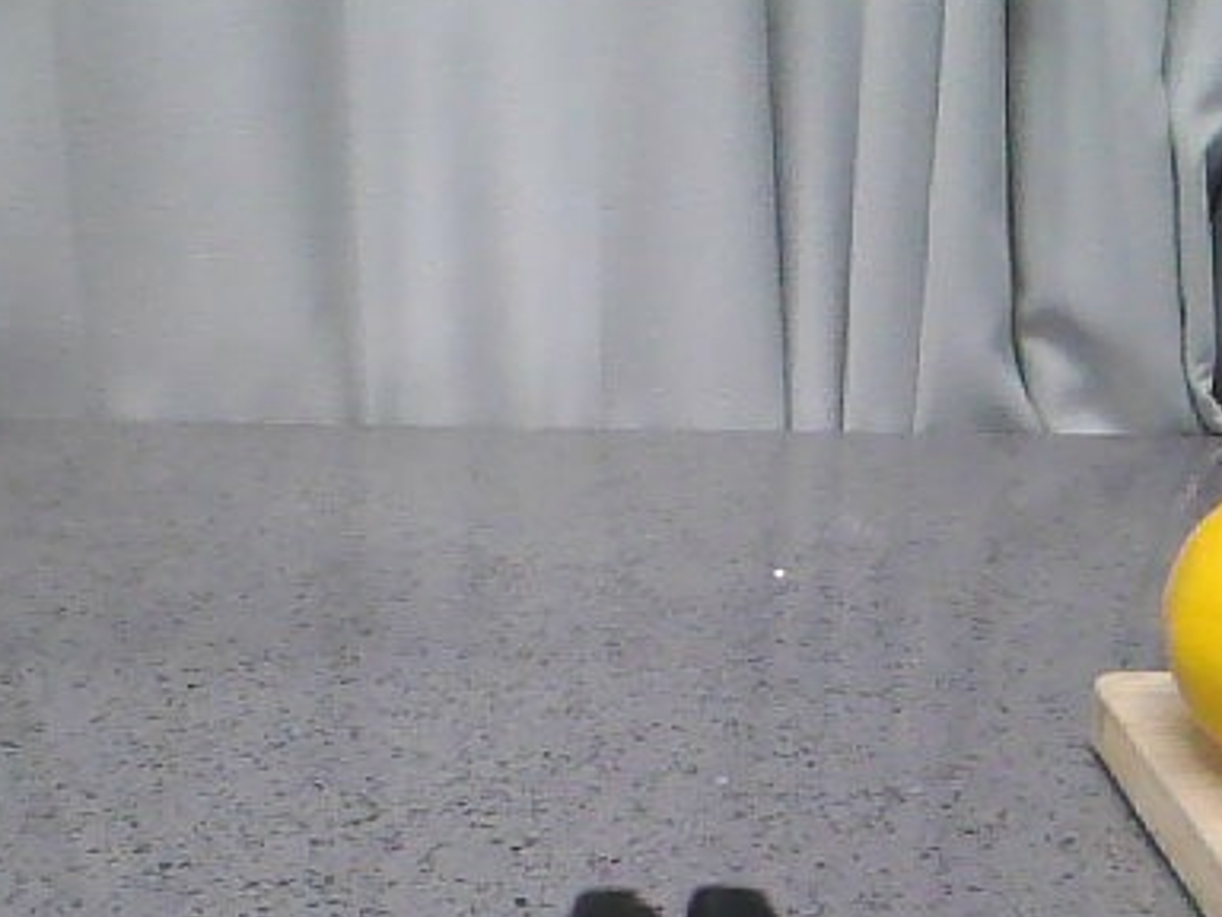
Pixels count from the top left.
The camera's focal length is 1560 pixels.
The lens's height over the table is 0.17 m.
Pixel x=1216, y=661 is 0.05 m above the table.
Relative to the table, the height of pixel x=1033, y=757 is 0.00 m.
